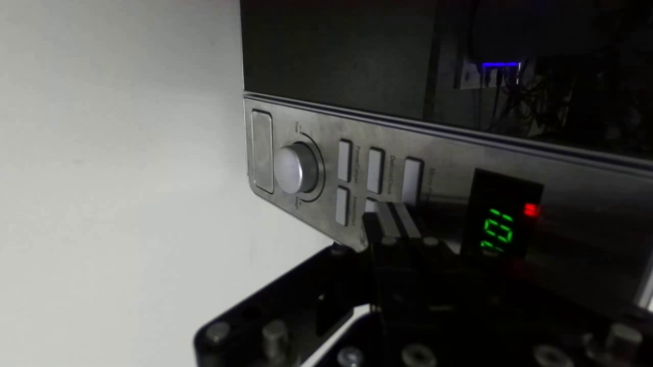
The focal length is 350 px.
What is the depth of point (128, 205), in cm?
24.3
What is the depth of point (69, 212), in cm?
22.1
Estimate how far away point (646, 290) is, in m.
0.106
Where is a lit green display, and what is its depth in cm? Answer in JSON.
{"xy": [502, 219], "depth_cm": 13.2}
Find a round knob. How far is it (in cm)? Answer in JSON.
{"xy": [296, 168], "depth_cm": 20.9}
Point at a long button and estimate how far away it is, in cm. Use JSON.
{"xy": [411, 181], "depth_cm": 16.0}
